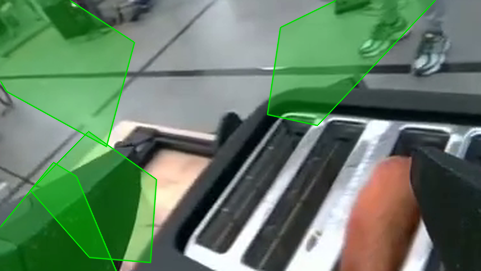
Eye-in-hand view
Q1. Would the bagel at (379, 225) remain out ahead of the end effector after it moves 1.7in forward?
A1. Yes.

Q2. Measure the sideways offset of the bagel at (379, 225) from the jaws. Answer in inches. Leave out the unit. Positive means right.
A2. 2.6

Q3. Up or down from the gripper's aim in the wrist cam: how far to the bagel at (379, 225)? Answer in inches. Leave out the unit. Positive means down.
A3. 3.5

